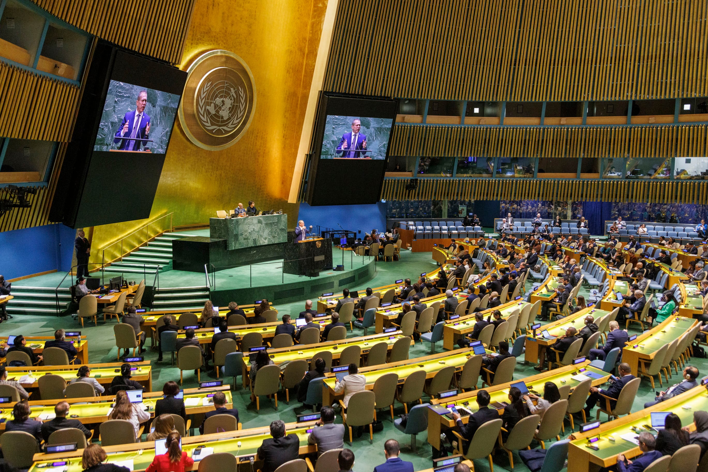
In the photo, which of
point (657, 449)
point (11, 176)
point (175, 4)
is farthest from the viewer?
point (175, 4)

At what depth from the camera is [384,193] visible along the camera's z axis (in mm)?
27125

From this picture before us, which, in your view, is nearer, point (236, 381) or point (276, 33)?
point (236, 381)

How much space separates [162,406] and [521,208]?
28.5 m

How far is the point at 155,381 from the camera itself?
29.6ft

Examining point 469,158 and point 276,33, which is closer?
point 276,33

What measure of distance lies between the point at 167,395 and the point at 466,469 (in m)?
3.59

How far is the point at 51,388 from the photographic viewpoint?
697 cm

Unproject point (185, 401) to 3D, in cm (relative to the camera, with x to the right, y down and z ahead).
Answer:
(-212, 208, 652)

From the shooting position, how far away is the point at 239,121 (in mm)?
20266

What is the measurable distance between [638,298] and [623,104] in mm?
19271

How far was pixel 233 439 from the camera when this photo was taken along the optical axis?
5516 millimetres

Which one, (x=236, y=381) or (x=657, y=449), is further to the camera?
(x=236, y=381)

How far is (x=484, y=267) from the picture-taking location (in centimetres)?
1911

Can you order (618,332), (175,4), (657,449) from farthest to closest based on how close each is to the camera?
(175,4), (618,332), (657,449)

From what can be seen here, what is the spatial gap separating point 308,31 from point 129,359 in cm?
1808

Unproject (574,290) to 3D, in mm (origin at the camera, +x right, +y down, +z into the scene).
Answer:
(5738, 1420, 13461)

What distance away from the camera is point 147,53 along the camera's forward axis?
48.1 ft

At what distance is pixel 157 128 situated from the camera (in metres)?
15.8

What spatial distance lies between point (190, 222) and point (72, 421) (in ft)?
48.3

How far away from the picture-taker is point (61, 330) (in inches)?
328

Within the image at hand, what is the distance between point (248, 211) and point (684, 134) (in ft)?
70.4

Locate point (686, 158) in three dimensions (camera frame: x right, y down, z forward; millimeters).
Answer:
(17175, -4028, 26781)
